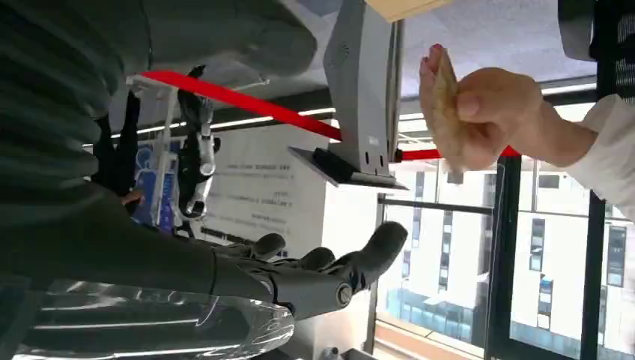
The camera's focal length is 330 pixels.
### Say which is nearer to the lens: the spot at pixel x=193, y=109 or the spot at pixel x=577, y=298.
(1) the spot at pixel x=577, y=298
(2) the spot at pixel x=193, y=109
2

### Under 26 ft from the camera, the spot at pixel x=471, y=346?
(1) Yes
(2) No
1

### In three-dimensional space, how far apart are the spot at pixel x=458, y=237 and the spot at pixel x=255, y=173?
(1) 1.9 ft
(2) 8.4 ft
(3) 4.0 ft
2

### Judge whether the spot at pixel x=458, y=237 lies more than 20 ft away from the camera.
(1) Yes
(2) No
2

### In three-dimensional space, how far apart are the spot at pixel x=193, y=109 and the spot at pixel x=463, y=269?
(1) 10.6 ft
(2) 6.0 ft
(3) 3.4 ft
1

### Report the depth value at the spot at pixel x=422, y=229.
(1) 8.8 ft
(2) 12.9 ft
2

